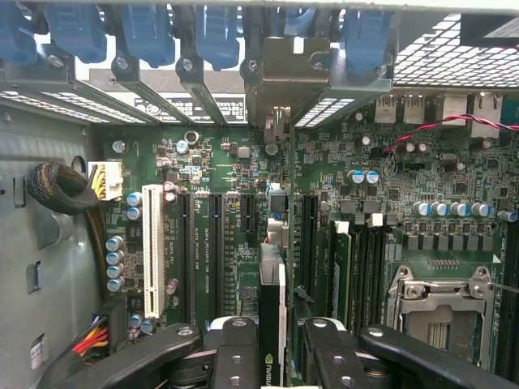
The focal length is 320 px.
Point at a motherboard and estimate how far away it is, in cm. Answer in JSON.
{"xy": [244, 178], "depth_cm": 21.2}
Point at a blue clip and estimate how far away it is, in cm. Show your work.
Pixel: (218, 32)
Edges: (195, 38), (236, 38)
Size in pixels = 236 - 195 = 41 px
Actual size ~ 1.1 cm
Depth = focal length * actual size / size in pixels = 320 * 1.1 / 41 = 8.6 cm
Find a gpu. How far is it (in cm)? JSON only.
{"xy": [272, 308], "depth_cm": 13.2}
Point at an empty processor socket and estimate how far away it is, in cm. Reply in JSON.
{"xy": [438, 300], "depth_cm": 21.6}
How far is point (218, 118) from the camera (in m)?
0.18
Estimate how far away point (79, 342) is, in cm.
17.7
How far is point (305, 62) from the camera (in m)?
0.10
